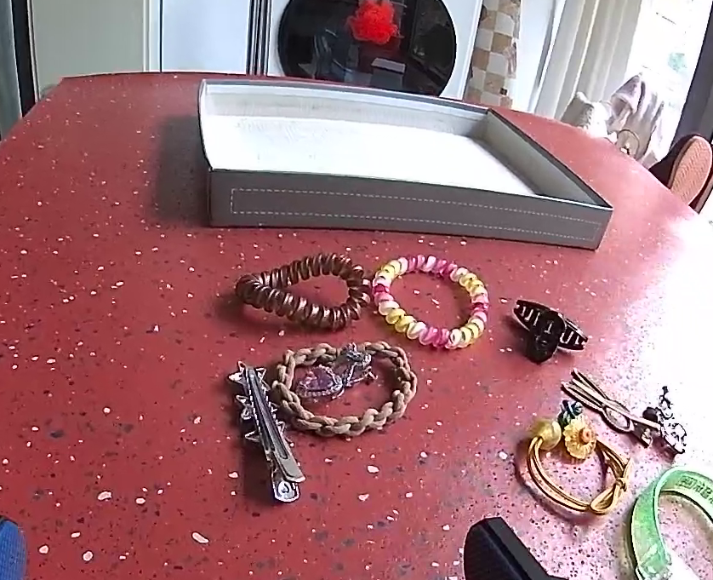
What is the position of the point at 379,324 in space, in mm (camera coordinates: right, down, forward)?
(13, 20, 300)

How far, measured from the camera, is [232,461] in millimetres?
204

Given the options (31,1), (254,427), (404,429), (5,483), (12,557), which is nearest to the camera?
(12,557)

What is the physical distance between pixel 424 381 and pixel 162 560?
0.158 m

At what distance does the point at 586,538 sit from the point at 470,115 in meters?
0.525

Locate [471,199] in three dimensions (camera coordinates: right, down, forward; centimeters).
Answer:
(8.8, -6.9, 38.9)

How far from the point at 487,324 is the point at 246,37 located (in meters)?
1.245

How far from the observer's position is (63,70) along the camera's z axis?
3.109 feet

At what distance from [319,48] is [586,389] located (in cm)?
126.2

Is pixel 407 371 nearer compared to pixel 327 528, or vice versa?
pixel 327 528

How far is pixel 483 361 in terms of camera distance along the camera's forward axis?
29.3 cm

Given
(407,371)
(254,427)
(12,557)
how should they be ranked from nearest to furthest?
(12,557), (254,427), (407,371)

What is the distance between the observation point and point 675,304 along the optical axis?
424 mm

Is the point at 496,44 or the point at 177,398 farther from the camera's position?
the point at 496,44

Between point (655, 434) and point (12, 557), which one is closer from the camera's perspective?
point (12, 557)

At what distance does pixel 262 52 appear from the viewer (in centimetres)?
129.1

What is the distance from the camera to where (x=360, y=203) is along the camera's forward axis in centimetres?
37.2

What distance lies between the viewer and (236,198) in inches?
13.62

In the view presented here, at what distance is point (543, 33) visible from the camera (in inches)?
61.96

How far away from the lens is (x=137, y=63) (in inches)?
38.80

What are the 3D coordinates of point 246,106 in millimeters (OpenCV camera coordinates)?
(-111, -204, 543)

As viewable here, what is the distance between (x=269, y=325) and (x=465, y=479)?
13.1 centimetres

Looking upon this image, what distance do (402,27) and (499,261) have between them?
1.162 m
